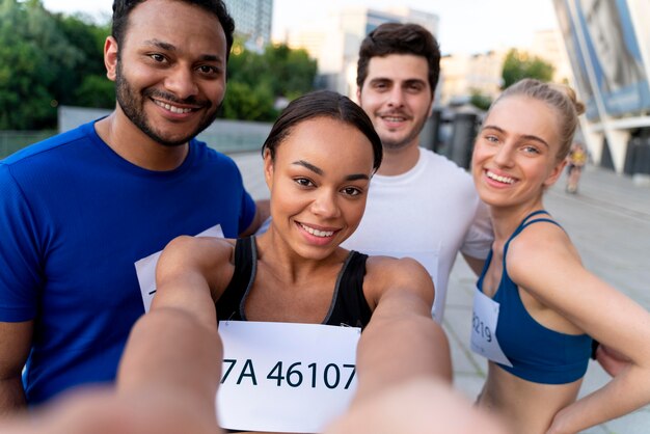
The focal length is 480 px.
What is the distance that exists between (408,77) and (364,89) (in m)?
0.26

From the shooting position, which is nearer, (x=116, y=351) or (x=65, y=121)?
(x=116, y=351)

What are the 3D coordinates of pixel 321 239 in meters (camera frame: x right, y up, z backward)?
(-0.01, -0.07, -1.51)

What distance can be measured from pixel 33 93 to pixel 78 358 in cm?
3274

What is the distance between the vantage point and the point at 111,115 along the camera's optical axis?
83.7 inches

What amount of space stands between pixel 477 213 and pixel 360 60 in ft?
3.58

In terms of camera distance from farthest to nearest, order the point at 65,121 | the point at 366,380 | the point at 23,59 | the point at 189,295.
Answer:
1. the point at 23,59
2. the point at 65,121
3. the point at 189,295
4. the point at 366,380

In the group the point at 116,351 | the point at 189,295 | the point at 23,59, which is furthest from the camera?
the point at 23,59

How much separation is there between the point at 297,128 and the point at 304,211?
0.26 m

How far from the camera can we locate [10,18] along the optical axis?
88.9 feet

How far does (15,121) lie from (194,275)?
3257cm

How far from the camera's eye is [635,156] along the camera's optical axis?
90.7ft

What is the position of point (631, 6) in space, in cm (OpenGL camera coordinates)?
(1314, 900, -2064)

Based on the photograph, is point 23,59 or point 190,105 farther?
point 23,59

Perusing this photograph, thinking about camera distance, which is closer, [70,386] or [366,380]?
[366,380]

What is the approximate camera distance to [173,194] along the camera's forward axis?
202cm

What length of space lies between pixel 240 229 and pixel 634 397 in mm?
1984

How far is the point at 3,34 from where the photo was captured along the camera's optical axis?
26.7 m

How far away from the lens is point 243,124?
41594mm

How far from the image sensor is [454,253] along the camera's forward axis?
258cm

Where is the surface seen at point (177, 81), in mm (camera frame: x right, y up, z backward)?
(-593, 543, -1934)

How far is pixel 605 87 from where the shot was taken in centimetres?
3058

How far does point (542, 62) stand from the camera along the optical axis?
3014 inches
